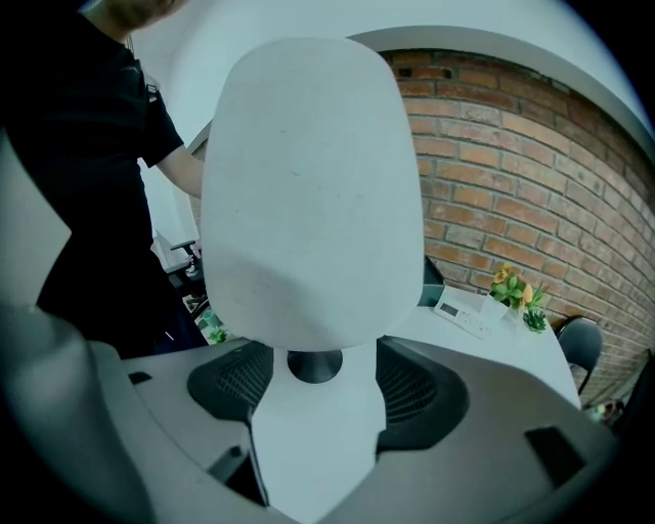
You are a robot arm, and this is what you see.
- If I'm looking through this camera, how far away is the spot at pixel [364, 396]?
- approx. 20.6 centimeters
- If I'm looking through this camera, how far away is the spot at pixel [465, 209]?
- approx. 33.6 centimeters
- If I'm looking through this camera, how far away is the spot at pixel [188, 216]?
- approx. 161.9 centimeters
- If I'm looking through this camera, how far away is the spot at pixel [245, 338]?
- approx. 7.4 centimeters
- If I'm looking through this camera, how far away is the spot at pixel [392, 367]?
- approx. 6.5 centimeters
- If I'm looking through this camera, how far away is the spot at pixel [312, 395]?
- approx. 21.0 centimeters
